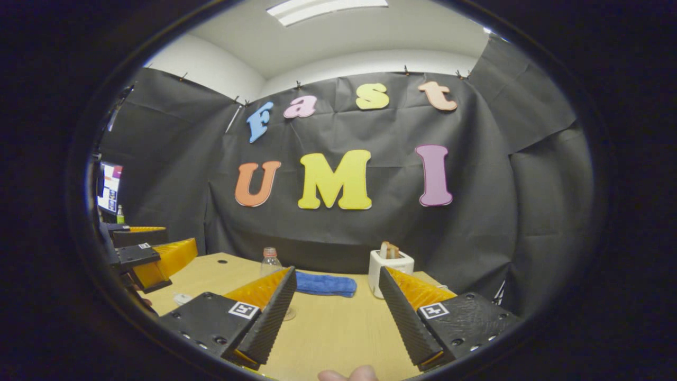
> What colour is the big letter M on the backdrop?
Yellow
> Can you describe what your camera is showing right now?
I see a wooden table with a few items on it between my gripper's jaws, in front of a dark backdrop decorated with large colourful letters.
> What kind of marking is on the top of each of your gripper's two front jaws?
Each one has a small square black-and-white marker on it.
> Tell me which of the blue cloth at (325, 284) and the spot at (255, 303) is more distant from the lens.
blue cloth at (325, 284)
